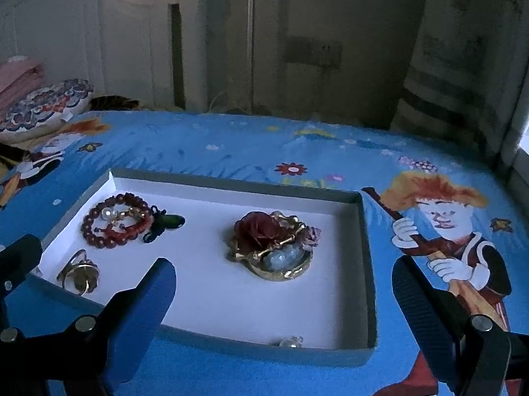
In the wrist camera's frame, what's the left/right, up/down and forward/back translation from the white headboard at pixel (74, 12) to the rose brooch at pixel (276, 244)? right: 83.0 centimeters, then down: 73.0 centimeters, then back: 58.8 centimeters
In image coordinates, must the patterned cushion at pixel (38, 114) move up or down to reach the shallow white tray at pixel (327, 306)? down
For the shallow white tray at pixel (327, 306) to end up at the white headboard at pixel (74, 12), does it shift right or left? left
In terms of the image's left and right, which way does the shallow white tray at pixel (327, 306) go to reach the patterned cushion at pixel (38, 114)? left
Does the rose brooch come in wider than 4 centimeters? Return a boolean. true
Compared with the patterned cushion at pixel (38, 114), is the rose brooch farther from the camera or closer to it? closer
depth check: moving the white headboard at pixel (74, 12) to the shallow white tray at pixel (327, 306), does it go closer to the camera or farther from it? closer
